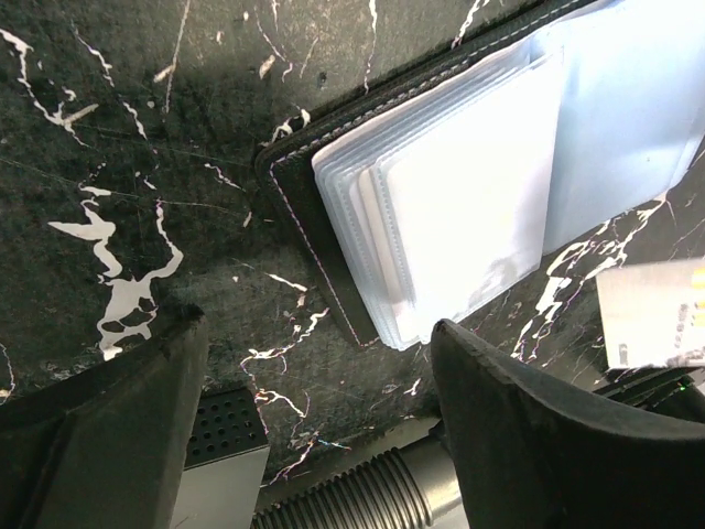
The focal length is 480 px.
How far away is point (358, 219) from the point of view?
0.411 ft

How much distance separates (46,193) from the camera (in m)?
0.098

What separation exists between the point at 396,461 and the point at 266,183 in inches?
7.92

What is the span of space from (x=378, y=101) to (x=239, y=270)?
0.061 metres

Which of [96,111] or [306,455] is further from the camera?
[306,455]

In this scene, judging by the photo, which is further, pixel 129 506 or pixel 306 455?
pixel 306 455

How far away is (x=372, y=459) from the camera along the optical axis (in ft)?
0.905

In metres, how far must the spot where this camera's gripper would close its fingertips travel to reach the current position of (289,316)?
0.019

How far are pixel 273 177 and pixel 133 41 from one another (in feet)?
0.141

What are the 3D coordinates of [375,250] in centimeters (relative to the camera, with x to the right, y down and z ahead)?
(0.6, -0.4, 13.8)

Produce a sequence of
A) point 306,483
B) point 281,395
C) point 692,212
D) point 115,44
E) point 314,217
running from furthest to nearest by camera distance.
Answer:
point 306,483, point 692,212, point 281,395, point 314,217, point 115,44

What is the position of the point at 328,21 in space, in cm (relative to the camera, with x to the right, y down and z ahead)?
(-0.5, -5.1, 10.1)

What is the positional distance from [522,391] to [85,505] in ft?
0.252

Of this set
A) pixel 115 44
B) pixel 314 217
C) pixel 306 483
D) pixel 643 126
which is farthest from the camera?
pixel 306 483

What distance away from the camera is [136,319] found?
13.4 cm

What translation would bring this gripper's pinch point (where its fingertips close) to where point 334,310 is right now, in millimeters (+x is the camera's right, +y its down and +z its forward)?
(5, -3, 21)

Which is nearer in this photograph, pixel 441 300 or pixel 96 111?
pixel 96 111

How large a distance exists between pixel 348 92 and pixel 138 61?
48mm

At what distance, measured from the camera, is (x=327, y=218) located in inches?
5.27

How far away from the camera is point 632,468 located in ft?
0.181

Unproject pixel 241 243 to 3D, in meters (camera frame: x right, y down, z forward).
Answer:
(-0.031, -0.006, 0.132)

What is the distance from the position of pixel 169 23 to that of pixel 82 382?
7.0 centimetres

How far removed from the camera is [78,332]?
128mm

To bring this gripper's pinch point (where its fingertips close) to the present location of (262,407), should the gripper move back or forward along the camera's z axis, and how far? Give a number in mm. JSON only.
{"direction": "forward", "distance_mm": 51}

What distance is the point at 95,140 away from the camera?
0.095m

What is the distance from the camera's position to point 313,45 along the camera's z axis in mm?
103

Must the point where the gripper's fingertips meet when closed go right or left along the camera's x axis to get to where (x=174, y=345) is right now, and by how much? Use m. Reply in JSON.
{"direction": "left", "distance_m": 0.033}
